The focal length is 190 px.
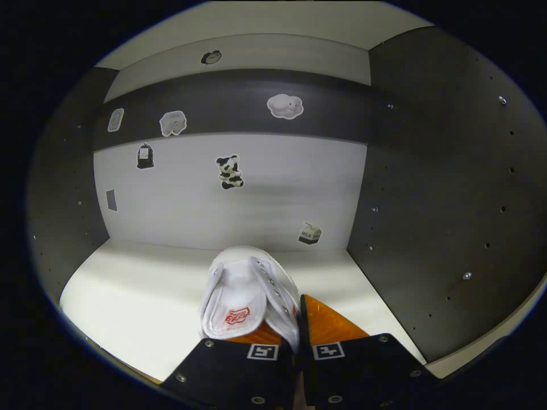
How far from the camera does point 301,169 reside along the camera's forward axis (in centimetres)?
26.4

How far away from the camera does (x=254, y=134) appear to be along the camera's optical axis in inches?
9.41

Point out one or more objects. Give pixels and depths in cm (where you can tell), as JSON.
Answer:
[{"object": "back wall", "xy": [228, 188], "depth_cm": 27.0}, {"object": "white sneaker", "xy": [243, 293]}, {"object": "white shelf", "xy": [137, 295]}]

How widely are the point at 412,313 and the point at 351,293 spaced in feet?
0.334

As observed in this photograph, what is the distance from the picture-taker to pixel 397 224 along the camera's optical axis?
181 millimetres

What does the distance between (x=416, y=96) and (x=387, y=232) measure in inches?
7.90

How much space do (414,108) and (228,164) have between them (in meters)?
0.261

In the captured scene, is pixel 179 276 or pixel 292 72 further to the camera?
pixel 179 276

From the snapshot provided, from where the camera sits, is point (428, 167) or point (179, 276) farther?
point (179, 276)

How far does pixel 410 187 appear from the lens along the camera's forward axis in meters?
0.158

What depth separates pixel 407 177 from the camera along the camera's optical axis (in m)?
0.164

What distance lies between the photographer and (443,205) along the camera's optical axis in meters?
0.109

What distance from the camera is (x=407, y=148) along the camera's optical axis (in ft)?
0.519

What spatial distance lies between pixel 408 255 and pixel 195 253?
1.091ft

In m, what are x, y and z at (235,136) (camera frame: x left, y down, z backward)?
(0.057, -0.110, -0.239)

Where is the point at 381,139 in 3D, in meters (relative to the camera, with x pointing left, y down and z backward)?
(-0.150, -0.108, -0.209)

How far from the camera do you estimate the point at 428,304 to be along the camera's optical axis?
0.327ft

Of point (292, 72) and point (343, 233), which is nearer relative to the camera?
point (292, 72)
